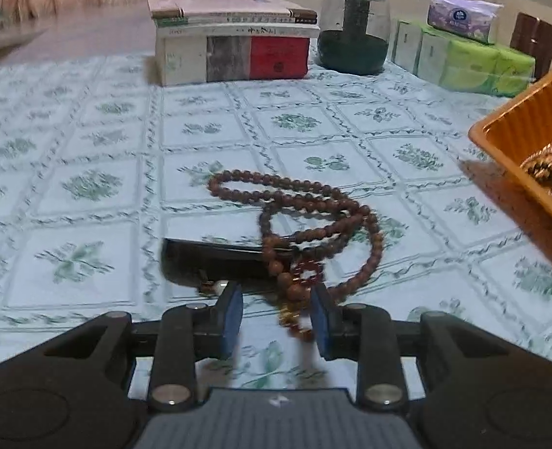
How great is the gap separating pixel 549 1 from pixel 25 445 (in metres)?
1.903

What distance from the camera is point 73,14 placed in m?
1.301

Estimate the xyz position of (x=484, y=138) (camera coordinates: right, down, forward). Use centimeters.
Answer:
(19.1, -7.6, 28.7)

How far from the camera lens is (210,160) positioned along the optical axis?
0.295 m

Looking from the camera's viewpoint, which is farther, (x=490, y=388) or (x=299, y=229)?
(x=299, y=229)

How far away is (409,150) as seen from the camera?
33.7 centimetres

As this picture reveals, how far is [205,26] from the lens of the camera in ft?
1.354

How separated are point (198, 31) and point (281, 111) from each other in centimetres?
16.6

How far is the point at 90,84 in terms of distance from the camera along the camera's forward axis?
1.445 feet

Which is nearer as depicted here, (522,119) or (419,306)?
(419,306)

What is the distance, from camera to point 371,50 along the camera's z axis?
1.721ft

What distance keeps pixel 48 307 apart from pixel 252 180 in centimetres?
17.0

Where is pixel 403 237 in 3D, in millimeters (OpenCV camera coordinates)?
(86, 9, 237)

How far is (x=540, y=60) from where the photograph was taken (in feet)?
1.899

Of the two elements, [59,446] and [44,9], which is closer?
[59,446]

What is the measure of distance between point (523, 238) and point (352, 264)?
0.154 meters

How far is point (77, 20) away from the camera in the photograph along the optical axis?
1.044 meters

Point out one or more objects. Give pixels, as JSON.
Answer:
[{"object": "brown bead necklace", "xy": [312, 217]}]
